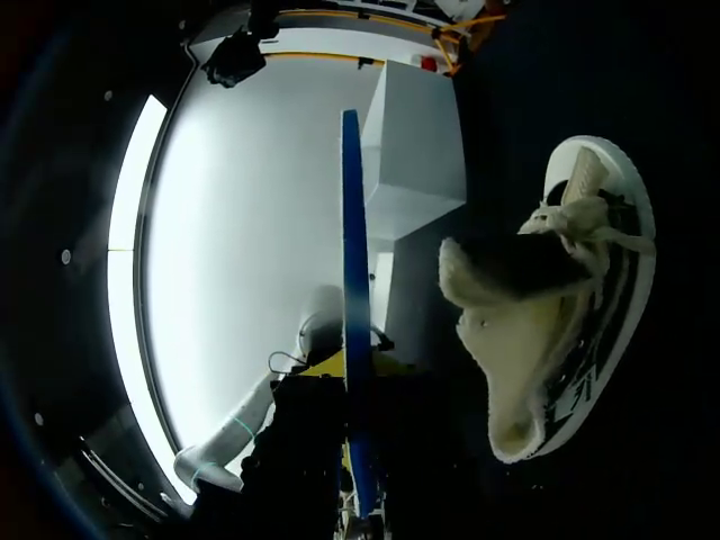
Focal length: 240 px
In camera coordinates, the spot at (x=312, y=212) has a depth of 1.48m.
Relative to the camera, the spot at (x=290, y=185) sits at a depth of 1.46m.
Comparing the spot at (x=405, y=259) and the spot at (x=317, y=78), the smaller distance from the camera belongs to the spot at (x=405, y=259).
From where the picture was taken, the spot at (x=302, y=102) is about 1.46m away.
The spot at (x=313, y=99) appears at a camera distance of 1.47m.
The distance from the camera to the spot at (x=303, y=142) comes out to 1.46m.
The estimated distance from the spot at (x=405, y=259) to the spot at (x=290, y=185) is 1.16m.
